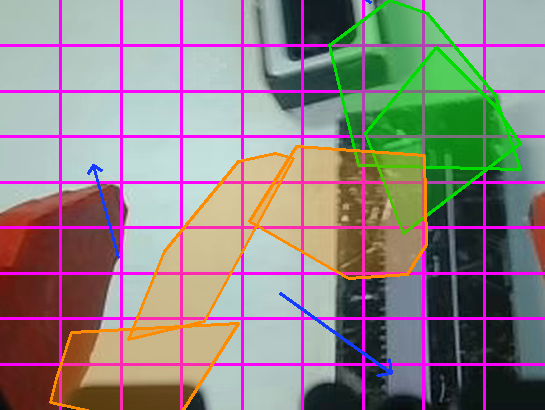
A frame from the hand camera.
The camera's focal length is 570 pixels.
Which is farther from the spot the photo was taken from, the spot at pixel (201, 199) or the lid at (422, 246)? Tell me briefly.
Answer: The spot at pixel (201, 199) is further.
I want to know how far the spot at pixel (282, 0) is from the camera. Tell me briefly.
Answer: About 0.228 m.
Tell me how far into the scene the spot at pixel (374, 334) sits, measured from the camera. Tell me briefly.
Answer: I'd estimate 0.173 m.
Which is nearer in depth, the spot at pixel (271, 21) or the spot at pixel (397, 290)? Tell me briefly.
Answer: The closer one is the spot at pixel (397, 290).
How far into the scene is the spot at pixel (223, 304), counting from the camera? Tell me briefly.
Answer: It's roughly 0.219 m from the lens.
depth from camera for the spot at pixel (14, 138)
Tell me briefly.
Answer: 0.294 m.
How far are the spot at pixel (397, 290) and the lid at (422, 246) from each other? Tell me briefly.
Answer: 0.016 m or so.
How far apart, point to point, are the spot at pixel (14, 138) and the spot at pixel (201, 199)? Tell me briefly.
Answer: About 0.113 m.
